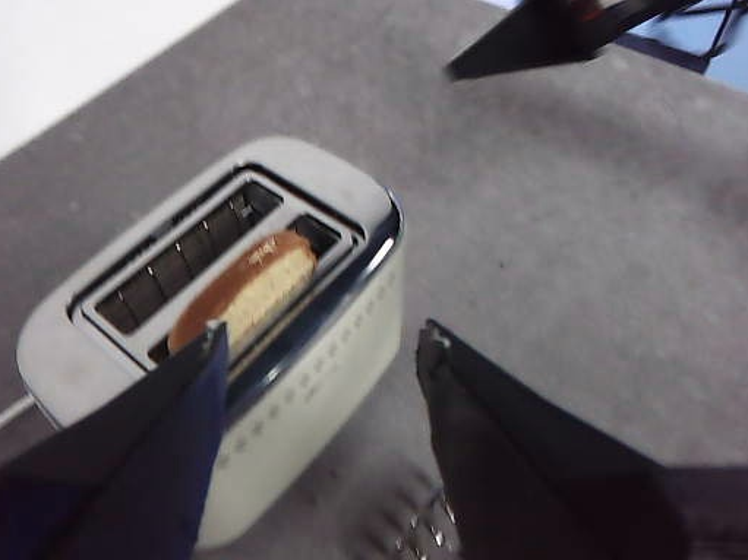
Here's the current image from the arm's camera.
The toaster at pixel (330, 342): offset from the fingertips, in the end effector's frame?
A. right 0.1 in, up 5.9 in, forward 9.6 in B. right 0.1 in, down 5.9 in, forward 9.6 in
B
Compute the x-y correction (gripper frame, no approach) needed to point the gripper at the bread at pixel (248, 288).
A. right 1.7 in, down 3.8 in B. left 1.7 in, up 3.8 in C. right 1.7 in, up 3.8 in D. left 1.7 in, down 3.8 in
D
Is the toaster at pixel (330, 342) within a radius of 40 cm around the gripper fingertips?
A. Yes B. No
A
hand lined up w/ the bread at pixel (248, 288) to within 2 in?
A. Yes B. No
B
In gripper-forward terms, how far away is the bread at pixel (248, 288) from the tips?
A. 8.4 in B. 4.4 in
A
